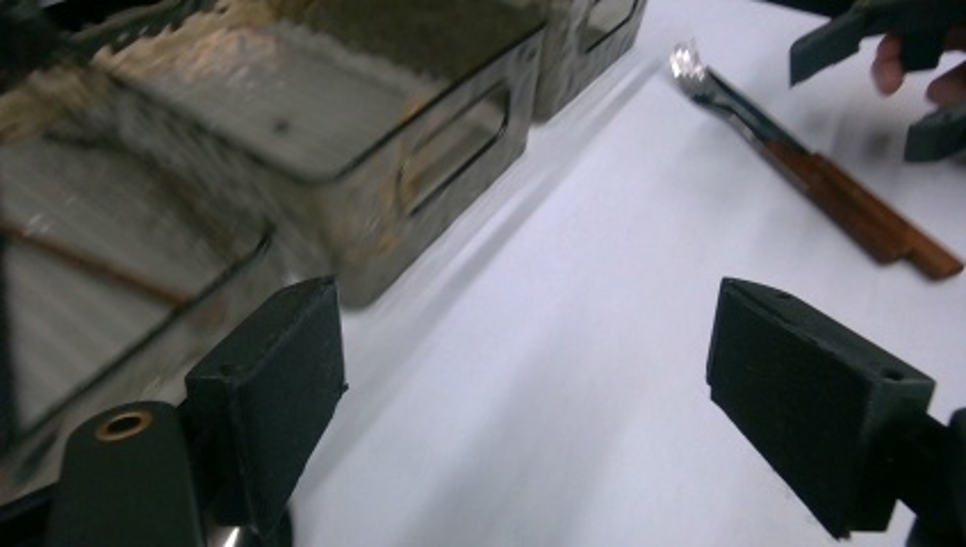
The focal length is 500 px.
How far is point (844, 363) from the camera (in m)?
0.07
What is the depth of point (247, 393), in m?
0.07
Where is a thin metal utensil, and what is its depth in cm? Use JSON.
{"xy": [873, 224], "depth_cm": 25.5}
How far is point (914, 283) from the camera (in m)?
0.24
